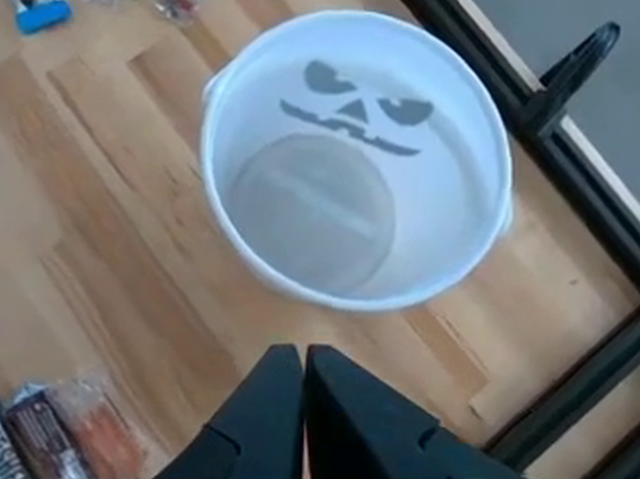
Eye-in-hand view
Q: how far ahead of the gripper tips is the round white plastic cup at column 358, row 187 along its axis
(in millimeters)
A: 315 mm in the pointing direction.
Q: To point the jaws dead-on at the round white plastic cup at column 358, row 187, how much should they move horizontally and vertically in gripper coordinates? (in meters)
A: Go 0.059 m to the right and 0.048 m down.
